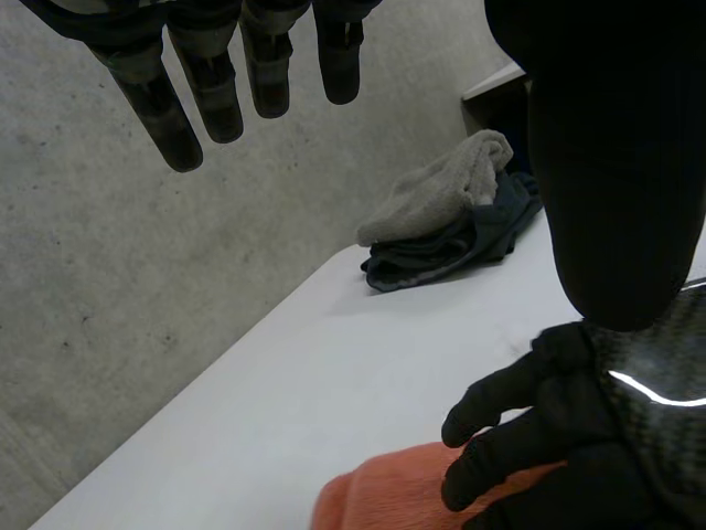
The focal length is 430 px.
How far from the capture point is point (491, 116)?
1.81 metres

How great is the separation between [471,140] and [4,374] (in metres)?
0.65

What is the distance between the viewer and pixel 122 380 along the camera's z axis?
0.60 m

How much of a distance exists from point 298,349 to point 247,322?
21.6 centimetres

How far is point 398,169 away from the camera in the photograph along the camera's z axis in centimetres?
122.8

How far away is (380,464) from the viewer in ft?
0.86

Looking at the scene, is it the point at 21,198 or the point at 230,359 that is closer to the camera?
the point at 21,198

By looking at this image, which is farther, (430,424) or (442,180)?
(442,180)

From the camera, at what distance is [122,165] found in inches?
25.36

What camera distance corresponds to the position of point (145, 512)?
0.41 m

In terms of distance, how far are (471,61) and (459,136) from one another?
446 millimetres

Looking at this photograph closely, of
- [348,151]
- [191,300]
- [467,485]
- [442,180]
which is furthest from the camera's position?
[348,151]

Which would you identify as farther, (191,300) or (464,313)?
(191,300)

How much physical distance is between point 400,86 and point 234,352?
978mm

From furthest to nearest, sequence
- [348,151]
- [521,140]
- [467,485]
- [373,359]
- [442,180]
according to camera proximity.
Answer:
[521,140] → [348,151] → [442,180] → [373,359] → [467,485]

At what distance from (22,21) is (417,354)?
66.9 centimetres

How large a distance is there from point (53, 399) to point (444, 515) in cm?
52.7

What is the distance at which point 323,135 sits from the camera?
100.7 cm

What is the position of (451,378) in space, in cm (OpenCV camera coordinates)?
(8.6, 9.7, 38.3)

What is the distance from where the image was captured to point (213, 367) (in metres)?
0.68

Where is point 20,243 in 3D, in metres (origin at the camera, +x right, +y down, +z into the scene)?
(-0.415, -0.031, 0.533)

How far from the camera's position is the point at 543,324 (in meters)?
0.39

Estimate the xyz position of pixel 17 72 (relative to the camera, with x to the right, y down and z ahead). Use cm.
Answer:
(-43.9, -25.6, 56.0)
